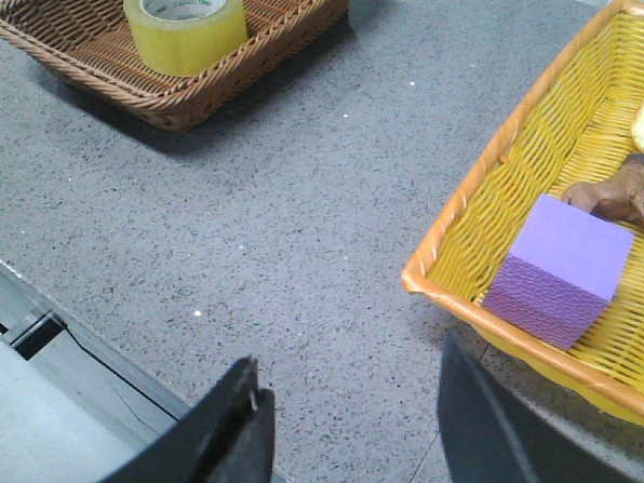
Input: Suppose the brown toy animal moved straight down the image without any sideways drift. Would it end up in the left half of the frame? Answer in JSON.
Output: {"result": "no"}
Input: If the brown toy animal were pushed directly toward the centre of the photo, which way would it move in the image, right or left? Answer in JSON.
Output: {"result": "left"}
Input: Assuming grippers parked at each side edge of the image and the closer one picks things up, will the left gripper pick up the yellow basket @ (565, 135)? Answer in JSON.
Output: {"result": "no"}
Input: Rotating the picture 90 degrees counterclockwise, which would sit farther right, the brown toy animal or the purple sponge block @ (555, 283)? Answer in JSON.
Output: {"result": "the purple sponge block"}
